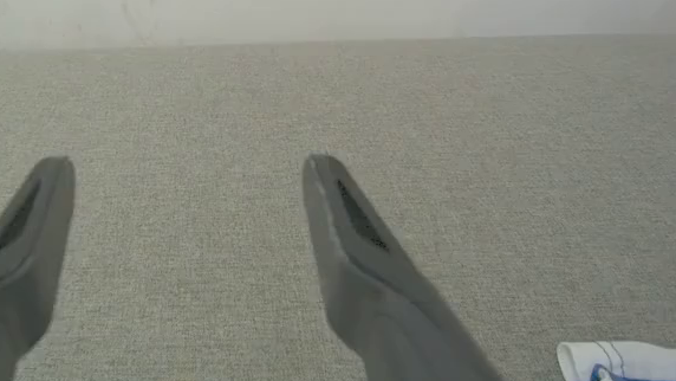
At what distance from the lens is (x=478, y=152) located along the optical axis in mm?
373

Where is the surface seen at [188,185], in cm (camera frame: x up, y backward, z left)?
(0.2, -33.1, 8.6)

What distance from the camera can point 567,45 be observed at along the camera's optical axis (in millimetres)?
521

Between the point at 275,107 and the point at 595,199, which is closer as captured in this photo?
the point at 595,199

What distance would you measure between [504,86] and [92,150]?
0.963 feet

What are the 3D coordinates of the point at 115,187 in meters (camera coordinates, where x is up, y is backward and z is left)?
(0.000, -0.325, 0.129)

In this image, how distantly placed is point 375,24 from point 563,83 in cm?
27.1

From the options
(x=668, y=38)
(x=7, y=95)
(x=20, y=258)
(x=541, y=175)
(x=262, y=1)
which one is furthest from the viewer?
(x=262, y=1)

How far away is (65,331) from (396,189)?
0.189m

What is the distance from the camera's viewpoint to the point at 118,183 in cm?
32.8

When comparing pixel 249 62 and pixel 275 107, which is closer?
pixel 275 107

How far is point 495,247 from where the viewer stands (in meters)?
0.315

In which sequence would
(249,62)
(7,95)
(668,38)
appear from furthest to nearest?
(668,38), (249,62), (7,95)

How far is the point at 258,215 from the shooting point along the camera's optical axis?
1.039 ft

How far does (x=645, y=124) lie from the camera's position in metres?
0.415

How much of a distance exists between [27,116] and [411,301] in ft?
1.253

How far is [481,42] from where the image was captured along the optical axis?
514 millimetres

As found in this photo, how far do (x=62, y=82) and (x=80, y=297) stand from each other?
228mm

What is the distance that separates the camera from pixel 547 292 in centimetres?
29.9

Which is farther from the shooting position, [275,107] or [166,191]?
[275,107]

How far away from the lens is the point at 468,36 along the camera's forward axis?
27.50 inches

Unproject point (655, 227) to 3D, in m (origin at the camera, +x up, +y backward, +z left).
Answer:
(-0.018, -0.337, -0.160)

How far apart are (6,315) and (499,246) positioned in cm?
27.5
